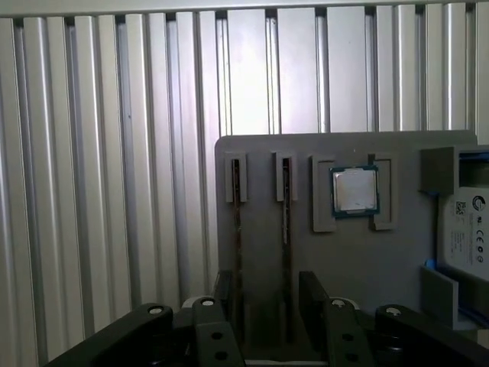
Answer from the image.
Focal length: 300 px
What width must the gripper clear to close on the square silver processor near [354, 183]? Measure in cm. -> 3.2
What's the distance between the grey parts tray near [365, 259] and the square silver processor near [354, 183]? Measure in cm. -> 6.4
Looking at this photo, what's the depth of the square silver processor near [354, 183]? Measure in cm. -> 22.5
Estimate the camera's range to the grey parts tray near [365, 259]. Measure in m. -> 0.240
